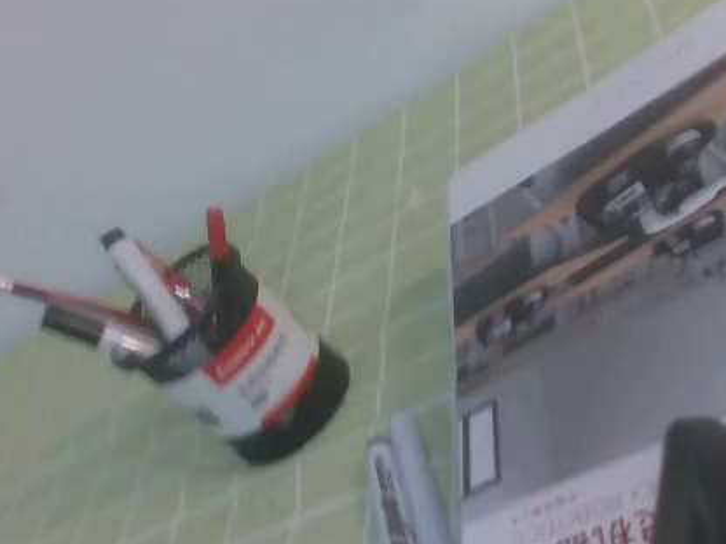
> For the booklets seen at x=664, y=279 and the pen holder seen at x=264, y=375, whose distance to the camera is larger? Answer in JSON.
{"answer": "pen holder"}
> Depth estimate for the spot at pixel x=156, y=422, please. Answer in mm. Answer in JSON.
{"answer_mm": 702}
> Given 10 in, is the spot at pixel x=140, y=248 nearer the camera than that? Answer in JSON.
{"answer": false}
